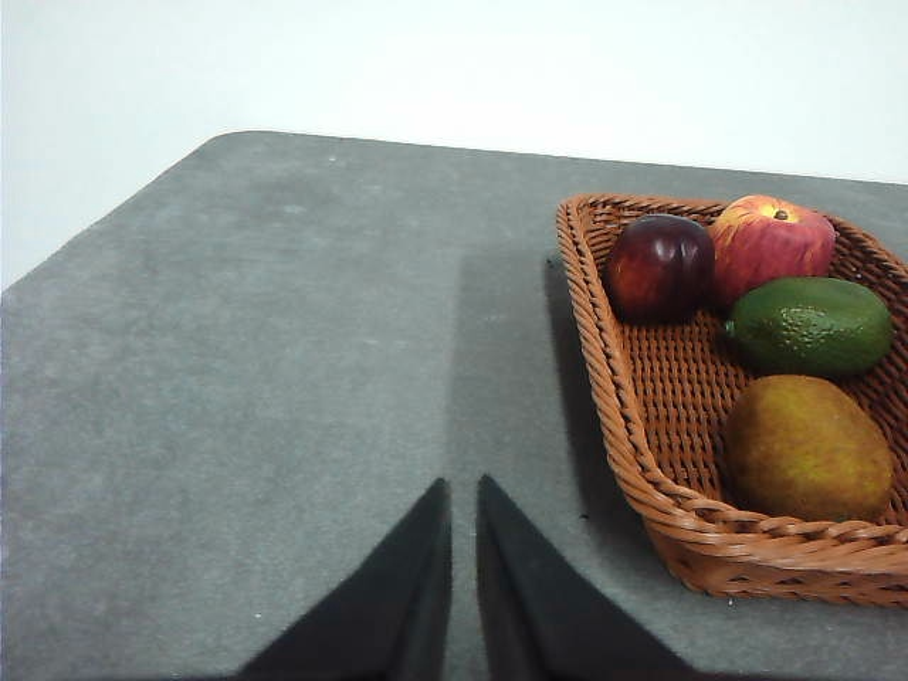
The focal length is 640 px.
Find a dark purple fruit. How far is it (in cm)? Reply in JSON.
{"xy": [659, 268], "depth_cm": 36.2}
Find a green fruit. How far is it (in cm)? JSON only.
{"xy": [812, 325], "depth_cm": 32.2}
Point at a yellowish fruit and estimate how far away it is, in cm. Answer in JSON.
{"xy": [806, 449], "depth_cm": 24.1}
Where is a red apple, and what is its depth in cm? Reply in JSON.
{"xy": [768, 243], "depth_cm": 36.0}
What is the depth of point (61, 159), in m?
0.716
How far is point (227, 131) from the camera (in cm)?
70.3
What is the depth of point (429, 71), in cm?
66.7
